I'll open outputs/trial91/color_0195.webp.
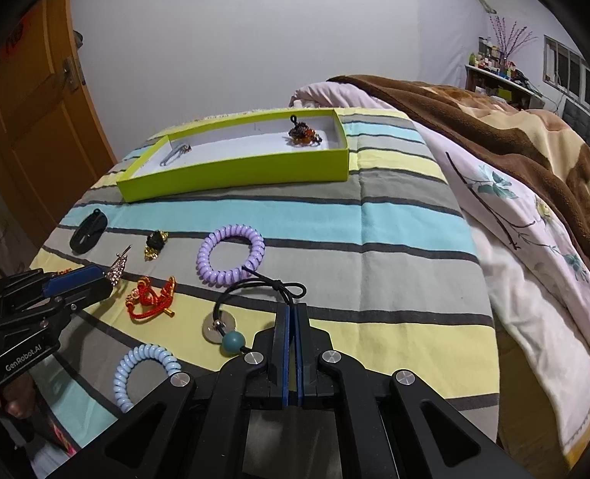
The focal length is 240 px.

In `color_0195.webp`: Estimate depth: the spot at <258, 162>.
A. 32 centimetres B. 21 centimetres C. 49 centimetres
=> B. 21 centimetres
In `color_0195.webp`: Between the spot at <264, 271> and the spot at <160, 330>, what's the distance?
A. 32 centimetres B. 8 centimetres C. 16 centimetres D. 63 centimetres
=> B. 8 centimetres
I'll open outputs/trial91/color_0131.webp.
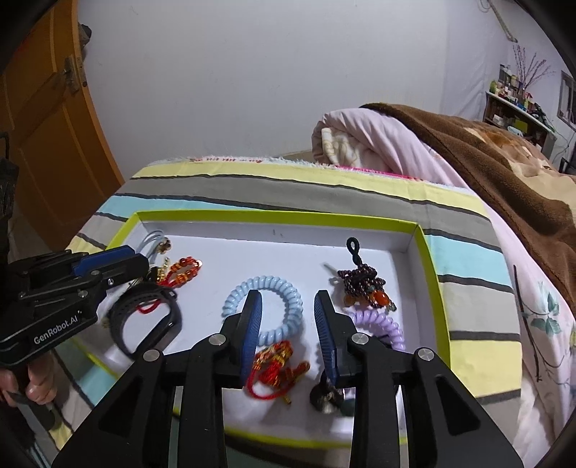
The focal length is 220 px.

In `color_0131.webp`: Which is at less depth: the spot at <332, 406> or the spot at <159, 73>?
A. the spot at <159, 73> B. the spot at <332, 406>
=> B. the spot at <332, 406>
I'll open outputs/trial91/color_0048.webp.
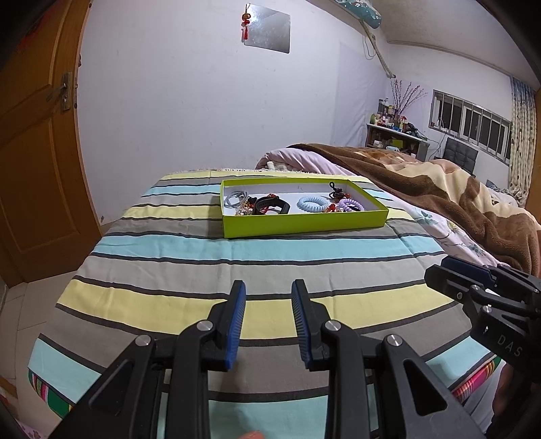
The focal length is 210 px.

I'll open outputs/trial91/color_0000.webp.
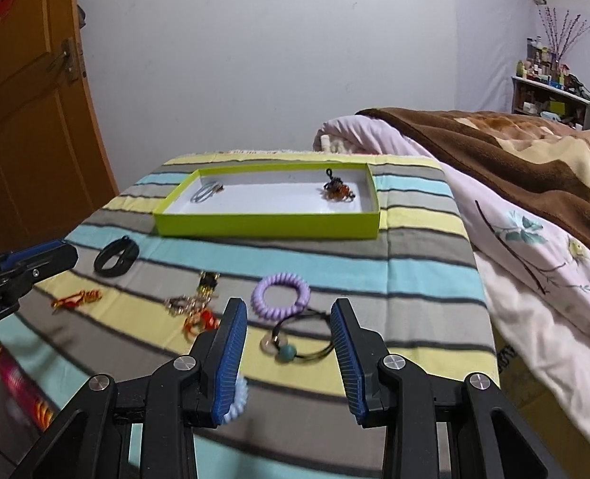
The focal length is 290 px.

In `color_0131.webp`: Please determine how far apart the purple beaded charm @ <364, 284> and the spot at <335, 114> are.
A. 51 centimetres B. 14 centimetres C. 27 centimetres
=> A. 51 centimetres
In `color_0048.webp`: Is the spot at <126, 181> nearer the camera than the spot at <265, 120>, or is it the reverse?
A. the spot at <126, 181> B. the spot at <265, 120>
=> A. the spot at <126, 181>
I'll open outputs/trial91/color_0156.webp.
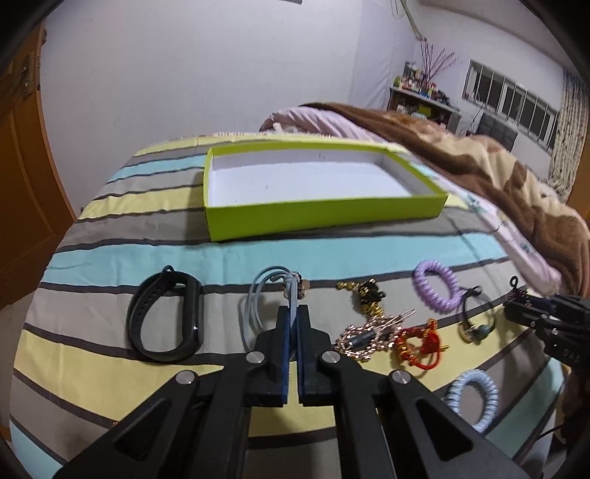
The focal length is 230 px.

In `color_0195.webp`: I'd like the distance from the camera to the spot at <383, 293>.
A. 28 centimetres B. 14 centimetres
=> B. 14 centimetres
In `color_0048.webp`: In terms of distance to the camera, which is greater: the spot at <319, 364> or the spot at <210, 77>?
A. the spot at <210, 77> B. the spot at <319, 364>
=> A. the spot at <210, 77>
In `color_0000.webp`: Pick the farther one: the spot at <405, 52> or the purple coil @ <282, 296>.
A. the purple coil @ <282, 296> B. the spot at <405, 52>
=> B. the spot at <405, 52>
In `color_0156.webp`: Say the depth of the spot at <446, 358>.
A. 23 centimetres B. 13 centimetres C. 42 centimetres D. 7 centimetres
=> B. 13 centimetres
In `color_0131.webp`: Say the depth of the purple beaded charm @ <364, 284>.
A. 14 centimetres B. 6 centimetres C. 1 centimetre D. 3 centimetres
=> A. 14 centimetres
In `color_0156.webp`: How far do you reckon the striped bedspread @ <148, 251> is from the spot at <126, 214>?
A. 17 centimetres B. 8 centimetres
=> B. 8 centimetres
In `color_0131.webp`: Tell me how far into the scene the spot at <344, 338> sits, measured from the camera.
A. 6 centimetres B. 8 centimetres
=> B. 8 centimetres
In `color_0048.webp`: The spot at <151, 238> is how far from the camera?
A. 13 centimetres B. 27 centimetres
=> B. 27 centimetres
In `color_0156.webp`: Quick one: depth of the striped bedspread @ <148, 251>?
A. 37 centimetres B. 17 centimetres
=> B. 17 centimetres
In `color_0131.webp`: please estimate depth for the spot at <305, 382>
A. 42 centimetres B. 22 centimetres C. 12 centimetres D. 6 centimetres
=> C. 12 centimetres
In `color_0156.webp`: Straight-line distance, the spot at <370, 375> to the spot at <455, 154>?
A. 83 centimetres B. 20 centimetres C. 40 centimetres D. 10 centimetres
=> A. 83 centimetres
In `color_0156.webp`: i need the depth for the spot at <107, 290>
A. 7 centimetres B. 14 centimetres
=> B. 14 centimetres
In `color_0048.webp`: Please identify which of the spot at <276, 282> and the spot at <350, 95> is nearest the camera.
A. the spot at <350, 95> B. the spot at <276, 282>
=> B. the spot at <276, 282>
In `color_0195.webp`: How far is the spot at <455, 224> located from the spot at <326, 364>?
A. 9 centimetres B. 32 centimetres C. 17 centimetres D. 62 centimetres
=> C. 17 centimetres
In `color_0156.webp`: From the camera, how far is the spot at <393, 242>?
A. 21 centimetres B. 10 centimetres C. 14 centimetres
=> A. 21 centimetres
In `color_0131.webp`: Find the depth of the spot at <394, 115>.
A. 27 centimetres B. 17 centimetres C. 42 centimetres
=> C. 42 centimetres
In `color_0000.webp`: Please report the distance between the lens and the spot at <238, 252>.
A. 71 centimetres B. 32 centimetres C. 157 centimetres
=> B. 32 centimetres
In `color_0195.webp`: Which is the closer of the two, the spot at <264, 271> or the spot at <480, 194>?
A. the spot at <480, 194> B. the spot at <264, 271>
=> B. the spot at <264, 271>
